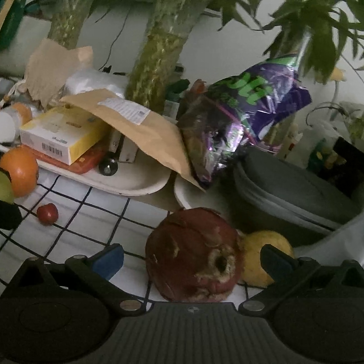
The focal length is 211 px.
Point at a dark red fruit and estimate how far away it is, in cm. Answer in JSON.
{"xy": [194, 255], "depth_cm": 12.5}
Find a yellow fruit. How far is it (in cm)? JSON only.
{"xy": [254, 256], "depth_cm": 17.6}
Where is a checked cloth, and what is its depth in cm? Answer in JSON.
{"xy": [64, 232], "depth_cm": 16.8}
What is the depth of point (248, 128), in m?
0.252
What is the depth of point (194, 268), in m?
0.123
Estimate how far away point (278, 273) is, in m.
0.102
